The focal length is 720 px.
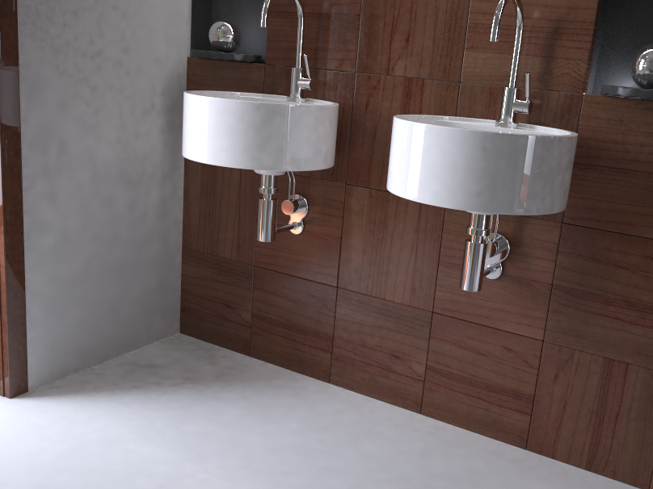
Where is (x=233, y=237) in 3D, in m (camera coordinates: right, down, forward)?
(-0.30, -0.02, 2.35)

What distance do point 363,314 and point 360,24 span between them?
831 mm

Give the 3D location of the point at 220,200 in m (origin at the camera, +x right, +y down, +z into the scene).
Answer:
(-0.35, -0.14, 2.36)

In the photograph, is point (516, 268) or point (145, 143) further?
point (145, 143)

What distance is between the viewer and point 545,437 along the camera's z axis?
1891 mm

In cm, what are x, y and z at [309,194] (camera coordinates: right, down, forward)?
(-5, -15, 216)

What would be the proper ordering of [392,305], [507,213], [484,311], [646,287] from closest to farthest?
[507,213]
[646,287]
[484,311]
[392,305]

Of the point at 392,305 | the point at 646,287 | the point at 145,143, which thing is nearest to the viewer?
the point at 646,287

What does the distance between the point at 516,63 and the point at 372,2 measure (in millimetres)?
465

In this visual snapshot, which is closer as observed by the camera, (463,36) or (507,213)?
(507,213)

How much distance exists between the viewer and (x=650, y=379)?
67.7 inches

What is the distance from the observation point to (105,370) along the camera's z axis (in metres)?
2.23

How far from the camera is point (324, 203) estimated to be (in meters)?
2.14

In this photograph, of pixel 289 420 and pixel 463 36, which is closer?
pixel 463 36

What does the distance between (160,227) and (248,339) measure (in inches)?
18.5

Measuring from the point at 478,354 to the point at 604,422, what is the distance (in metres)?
0.36

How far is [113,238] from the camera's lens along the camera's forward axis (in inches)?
87.3

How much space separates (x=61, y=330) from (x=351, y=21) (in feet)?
4.00

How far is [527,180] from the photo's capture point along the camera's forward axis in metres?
1.46

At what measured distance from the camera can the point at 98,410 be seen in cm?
198

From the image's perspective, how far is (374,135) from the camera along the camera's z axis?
2011 millimetres

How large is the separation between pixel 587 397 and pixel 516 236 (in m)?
0.45

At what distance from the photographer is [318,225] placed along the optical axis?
2161 mm
